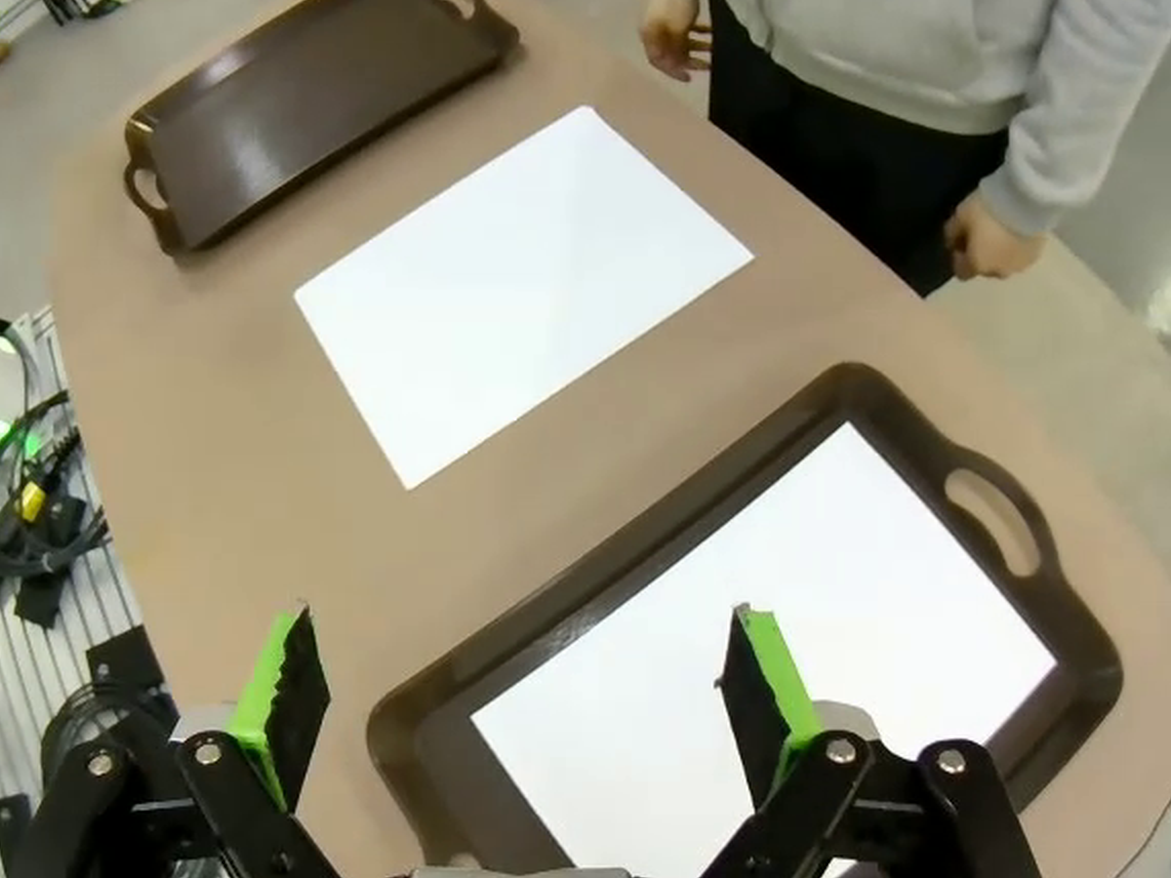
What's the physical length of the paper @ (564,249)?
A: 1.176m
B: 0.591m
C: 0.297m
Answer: C: 0.297m
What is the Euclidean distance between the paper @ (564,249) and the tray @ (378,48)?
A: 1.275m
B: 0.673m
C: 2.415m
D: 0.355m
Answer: D: 0.355m
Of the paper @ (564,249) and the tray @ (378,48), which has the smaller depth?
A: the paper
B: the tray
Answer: A: the paper
